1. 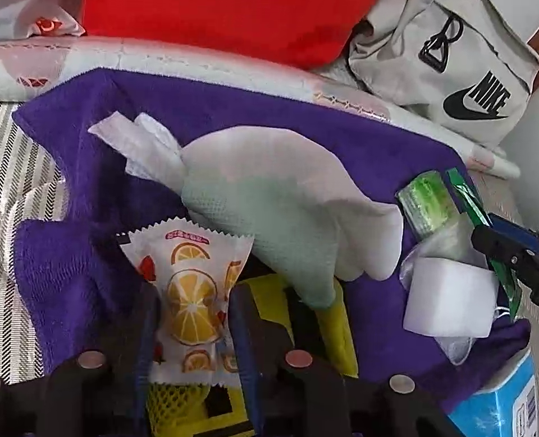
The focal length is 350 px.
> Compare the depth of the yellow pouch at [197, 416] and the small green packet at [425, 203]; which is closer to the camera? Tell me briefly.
Pretty sure it's the yellow pouch.
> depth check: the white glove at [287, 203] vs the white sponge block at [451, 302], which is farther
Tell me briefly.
The white sponge block is farther.
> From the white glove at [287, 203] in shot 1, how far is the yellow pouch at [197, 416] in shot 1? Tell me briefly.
roughly 93 millimetres
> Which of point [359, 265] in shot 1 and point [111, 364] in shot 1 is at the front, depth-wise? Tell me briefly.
It looks like point [111, 364] in shot 1 is nearer.
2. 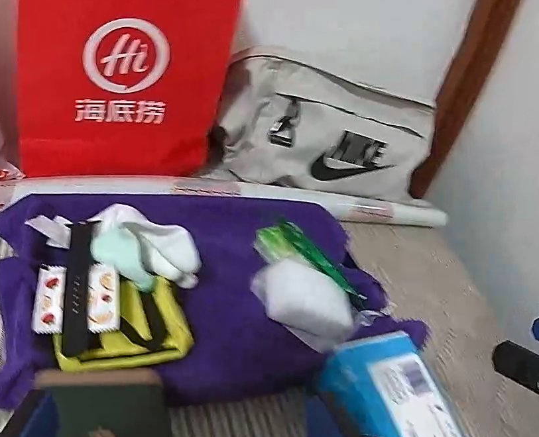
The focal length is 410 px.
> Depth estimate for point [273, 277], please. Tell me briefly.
That's 350 millimetres.
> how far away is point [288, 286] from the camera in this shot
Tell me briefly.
It's about 349 millimetres away.
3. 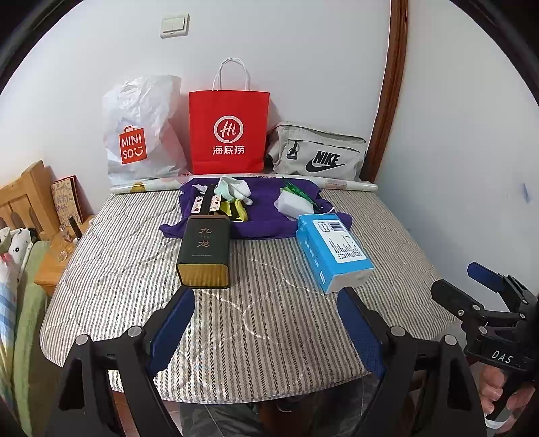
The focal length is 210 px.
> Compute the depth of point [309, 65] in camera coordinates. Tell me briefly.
The depth is 524 millimetres.
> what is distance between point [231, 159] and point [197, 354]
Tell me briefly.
approx 530 millimetres
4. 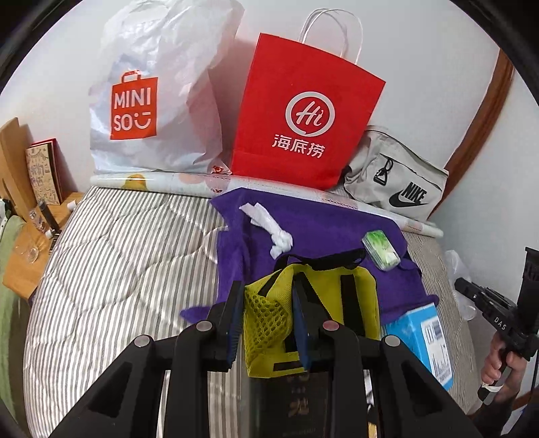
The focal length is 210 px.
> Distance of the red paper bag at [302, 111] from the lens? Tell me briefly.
Depth: 295 millimetres.
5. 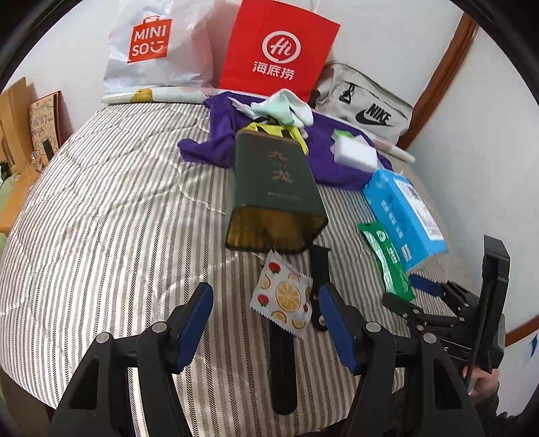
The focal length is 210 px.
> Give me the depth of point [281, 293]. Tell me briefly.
It's 166 millimetres away.
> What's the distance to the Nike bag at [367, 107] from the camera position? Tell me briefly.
Close to 429 millimetres.
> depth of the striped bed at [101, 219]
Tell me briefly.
It's roughly 164 millimetres from the lens.
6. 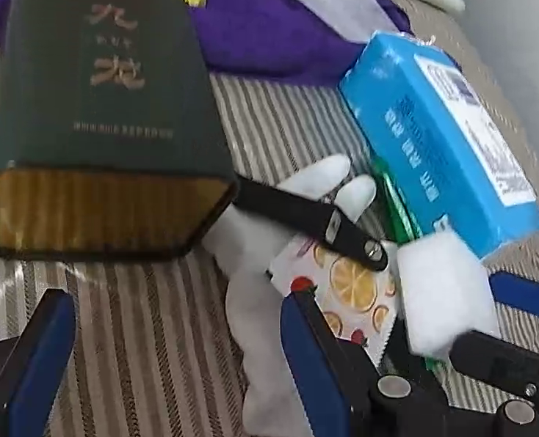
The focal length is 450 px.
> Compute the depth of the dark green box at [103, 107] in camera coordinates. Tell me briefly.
125 millimetres, roughly.
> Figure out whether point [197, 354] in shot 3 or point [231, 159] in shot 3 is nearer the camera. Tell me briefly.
Point [197, 354] in shot 3, it seems.
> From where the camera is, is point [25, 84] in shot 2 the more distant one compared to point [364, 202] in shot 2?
No
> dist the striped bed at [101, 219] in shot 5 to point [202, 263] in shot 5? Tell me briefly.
About 122 millimetres, straight-line.
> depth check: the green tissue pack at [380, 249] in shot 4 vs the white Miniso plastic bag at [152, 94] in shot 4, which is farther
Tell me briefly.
The green tissue pack is further.
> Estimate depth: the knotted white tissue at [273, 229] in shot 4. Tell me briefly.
Somewhere near 295 millimetres.
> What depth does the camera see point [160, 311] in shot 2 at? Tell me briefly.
302 millimetres, roughly.
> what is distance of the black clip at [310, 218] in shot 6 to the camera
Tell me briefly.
It's roughly 207 millimetres from the lens.
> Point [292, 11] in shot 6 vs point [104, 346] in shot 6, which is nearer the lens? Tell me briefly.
The closer one is point [104, 346] in shot 6.
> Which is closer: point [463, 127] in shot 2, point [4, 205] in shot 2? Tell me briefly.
Point [4, 205] in shot 2 is nearer the lens.
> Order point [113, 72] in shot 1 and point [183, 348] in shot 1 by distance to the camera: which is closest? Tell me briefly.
Point [183, 348] in shot 1.
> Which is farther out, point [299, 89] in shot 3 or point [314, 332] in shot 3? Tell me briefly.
Probably point [299, 89] in shot 3.
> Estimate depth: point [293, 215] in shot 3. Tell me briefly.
It's roughly 458 millimetres from the lens.
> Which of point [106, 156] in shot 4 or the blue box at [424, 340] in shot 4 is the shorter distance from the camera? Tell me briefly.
It's the blue box at [424, 340] in shot 4.
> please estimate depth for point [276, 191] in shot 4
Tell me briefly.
It's about 333 millimetres away.
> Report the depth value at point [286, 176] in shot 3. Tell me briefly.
597 millimetres from the camera.
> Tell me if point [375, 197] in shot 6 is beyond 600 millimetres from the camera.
No
